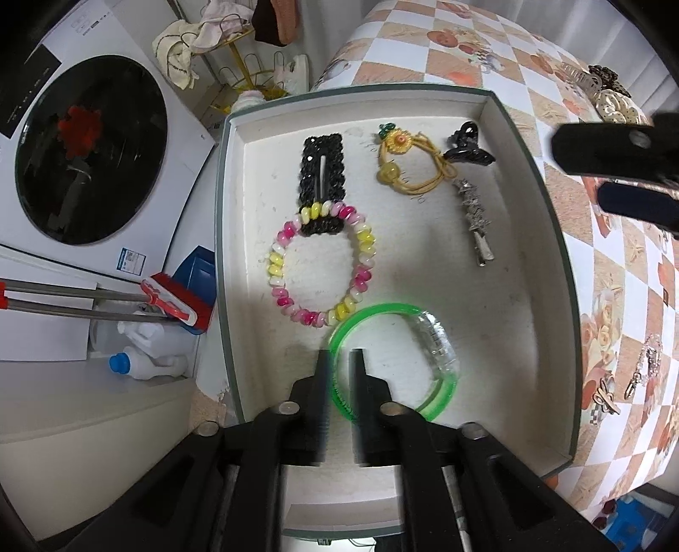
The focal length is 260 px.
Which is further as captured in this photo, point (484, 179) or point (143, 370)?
point (143, 370)

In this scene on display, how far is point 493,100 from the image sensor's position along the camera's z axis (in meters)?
0.14

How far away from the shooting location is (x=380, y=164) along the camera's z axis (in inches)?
6.55

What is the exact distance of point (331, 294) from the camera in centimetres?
15.7

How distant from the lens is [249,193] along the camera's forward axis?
173 mm

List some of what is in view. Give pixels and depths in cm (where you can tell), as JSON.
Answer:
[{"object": "shallow white tray", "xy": [547, 271], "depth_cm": 14.0}, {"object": "yellow hair tie", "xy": [407, 165]}, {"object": "black beaded clip", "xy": [322, 170], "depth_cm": 16.2}, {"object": "green bangle", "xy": [382, 312]}, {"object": "silver star clip", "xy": [473, 216], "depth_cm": 15.8}]

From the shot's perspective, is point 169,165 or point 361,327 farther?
point 169,165

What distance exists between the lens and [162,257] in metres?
0.74

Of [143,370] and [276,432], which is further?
[143,370]

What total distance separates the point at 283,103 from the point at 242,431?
0.19 m

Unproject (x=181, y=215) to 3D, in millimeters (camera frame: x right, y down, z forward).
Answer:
(-593, -276, 809)

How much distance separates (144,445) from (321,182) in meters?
0.67

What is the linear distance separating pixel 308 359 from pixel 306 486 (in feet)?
0.31

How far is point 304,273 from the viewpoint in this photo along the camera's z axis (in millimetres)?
160

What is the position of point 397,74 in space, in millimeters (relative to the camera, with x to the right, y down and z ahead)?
(53, -209, 186)

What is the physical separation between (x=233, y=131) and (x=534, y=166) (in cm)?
21.7

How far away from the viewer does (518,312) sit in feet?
0.49

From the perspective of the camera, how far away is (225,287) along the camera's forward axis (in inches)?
5.32
